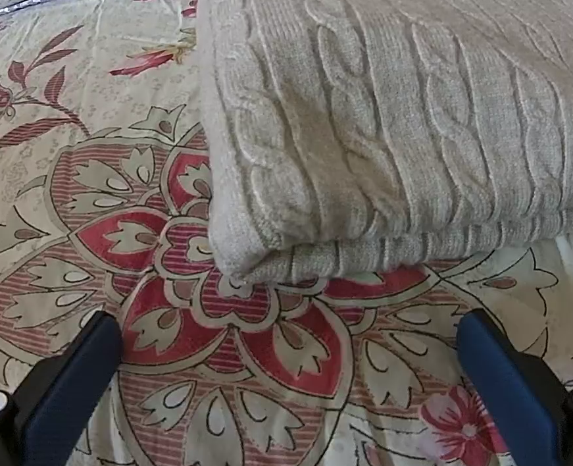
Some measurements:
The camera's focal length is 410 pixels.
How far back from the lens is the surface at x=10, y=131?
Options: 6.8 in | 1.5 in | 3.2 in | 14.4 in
6.8 in
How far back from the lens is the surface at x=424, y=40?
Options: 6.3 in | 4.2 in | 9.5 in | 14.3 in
4.2 in
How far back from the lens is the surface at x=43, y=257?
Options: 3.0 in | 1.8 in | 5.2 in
5.2 in
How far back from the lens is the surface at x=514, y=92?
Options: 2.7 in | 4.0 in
4.0 in
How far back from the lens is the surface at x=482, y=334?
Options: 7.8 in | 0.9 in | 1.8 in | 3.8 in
3.8 in
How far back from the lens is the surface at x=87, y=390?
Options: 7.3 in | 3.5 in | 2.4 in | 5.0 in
3.5 in
